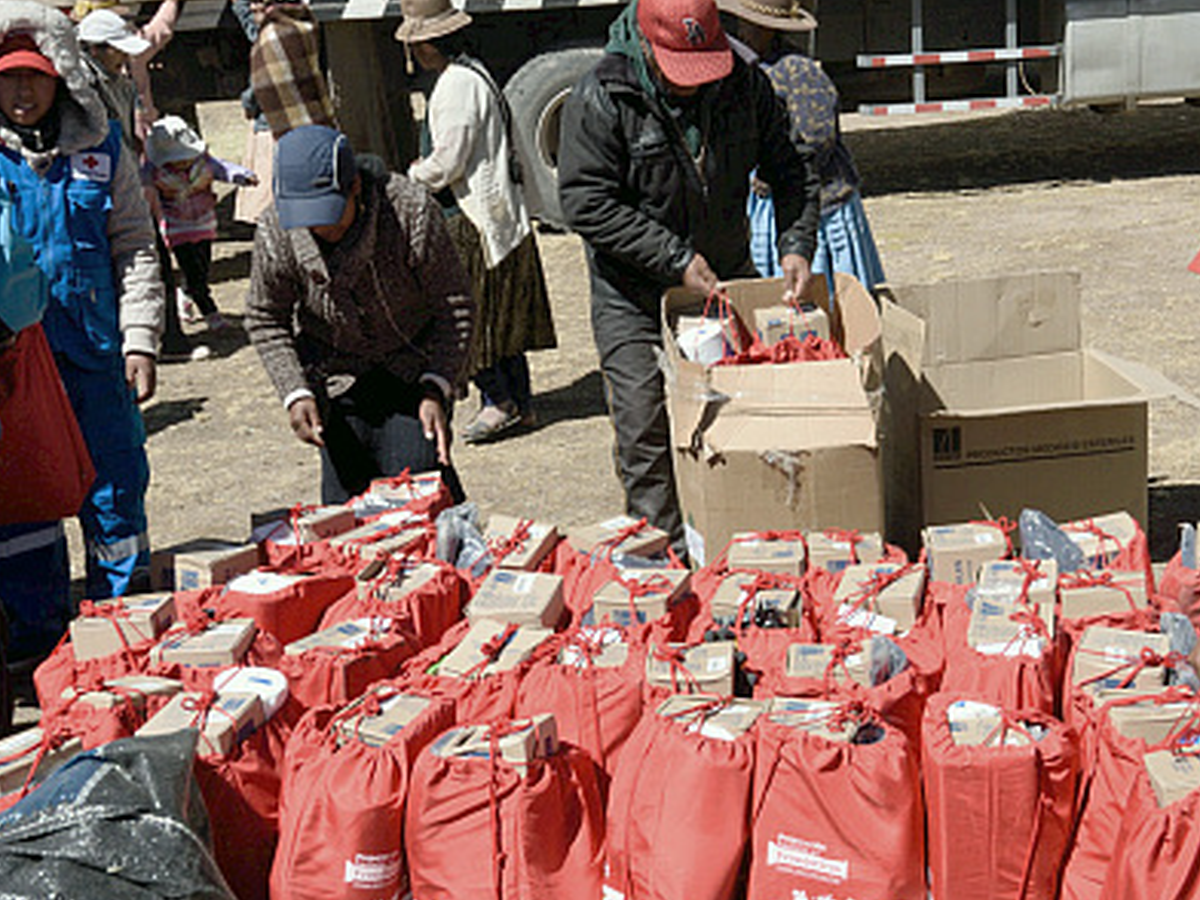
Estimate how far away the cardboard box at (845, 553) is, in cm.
434.6
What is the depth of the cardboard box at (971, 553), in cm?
416.8
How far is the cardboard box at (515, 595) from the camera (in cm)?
402.3
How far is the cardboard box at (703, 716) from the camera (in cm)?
333.8
